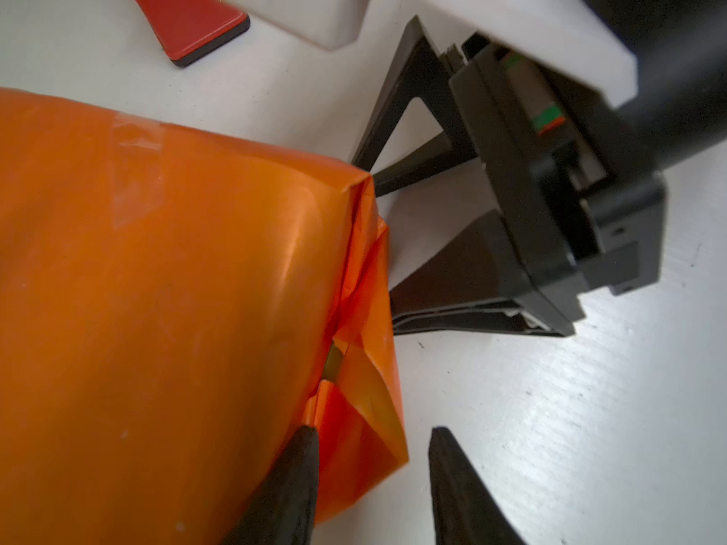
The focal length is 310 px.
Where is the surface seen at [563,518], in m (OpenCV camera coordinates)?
(0.088, 0.101, 0.130)

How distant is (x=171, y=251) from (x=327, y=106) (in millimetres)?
140

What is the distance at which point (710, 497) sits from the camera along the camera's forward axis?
12.2cm

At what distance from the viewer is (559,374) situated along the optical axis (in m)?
0.142

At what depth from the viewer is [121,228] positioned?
107 mm

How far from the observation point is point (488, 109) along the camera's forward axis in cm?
8.4

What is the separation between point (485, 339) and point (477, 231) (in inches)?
3.50

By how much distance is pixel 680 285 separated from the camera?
0.466ft

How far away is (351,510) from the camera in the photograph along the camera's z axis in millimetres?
143

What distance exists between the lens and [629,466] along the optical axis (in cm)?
12.9

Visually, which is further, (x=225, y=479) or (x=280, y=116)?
(x=280, y=116)

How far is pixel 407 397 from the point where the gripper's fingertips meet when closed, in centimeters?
6.1

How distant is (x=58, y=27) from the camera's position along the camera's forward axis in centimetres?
25.6

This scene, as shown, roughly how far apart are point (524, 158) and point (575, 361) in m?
0.114

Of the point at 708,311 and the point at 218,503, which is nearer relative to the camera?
the point at 218,503

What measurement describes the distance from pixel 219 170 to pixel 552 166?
0.103 meters

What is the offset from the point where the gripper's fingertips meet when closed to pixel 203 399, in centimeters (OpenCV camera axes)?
(-4.7, -1.8, -0.7)

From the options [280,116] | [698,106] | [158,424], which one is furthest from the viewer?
[280,116]

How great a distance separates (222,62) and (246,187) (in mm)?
173

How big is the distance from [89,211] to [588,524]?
0.230m

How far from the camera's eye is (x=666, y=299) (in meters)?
0.142

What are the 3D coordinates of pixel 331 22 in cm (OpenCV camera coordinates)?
(-0.6, -4.6, 6.0)

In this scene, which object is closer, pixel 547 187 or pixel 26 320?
pixel 547 187

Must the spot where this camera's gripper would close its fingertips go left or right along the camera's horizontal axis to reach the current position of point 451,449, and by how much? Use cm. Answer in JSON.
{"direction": "right", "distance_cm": 2.1}

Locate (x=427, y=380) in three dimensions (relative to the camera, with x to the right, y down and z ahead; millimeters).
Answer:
(32, 51, 151)

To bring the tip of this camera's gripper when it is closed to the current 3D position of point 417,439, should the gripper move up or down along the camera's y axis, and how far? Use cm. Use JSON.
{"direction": "down", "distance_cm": 2.5}

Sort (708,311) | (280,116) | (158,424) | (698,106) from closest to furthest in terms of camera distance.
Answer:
(698,106), (158,424), (708,311), (280,116)
